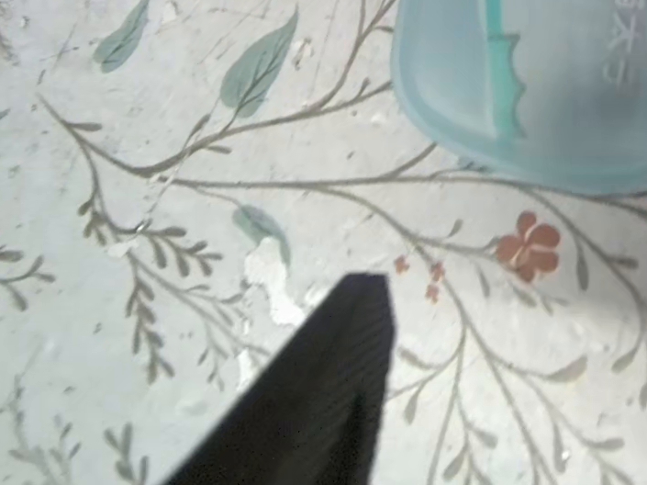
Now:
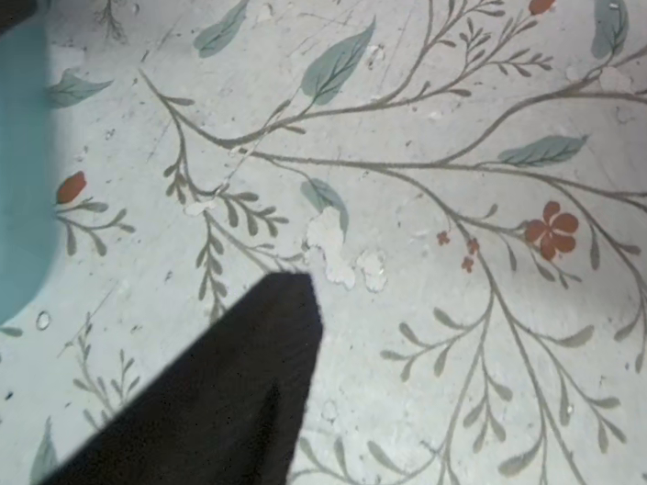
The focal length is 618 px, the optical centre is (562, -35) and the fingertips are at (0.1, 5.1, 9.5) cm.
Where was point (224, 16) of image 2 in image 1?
[124, 20]
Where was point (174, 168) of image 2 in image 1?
[89, 205]
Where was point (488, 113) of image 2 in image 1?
[442, 110]
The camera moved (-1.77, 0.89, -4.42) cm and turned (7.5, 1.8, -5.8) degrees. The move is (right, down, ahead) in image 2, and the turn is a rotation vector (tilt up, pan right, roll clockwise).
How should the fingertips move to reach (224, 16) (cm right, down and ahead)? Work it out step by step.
In image 1: (124, 20)
Lens distortion: small
With the camera's turn undone = (124, 20) rotated by (-7.5, -1.8, 5.8) degrees = (79, 57)
Disparity in x = 79 − 224 = -145 px
Pixels from centre = 79 − 562 = -483 px
Depth = (focal length × move right − pixels from centre × move ahead) ÷ disparity = (618 × (-1.77) − (-483) × (-4.42)) ÷ (-145) = (-1093.86 − 2134.86) ÷ (-145) = -3228.72 ÷ (-145) = 22.3 cm
Right of the camera = (x − centre x) × depth ÷ focal length = (224 − 562) × 22.3 ÷ 618 = -12.2 cm
Down from the camera = (y − centre y) × depth ÷ focal length = (16 − (-35)) × 22.3 ÷ 618 = 1.8 cm
From the fingertips = (right, down, depth) − fingertips = (-12.2, 1.8, 22.3) − (0.1, 5.1, 9.5) = (-12.3, -3.3, 12.8) cm
Between the fingers? no
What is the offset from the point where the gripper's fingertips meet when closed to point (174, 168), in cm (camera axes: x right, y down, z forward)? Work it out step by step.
In image 1: (89, 205)
Lens distortion: small
With the camera's turn undone = (89, 205) rotated by (-7.5, -1.8, 5.8) degrees = (0, 256)
Disparity in x = 0 − 174 = -174 px
Pixels from centre = 0 − 562 = -562 px
Depth = (focal length × move right − pixels from centre × move ahead) ÷ disparity = (618 × (-1.77) − (-562) × (-4.42)) ÷ (-174) = (-1093.86 − 2484.04) ÷ (-174) = -3577.9 ÷ (-174) = 20.6 cm
Right of the camera ≈ -13.0 cm
Down from the camera ≈ 6.3 cm
From the fingertips = (right, down, depth) − fingertips = (-13.0, 6.3, 20.6) − (0.1, 5.1, 9.5) = (-13.1, 1.2, 11.1) cm
Between the fingers? no
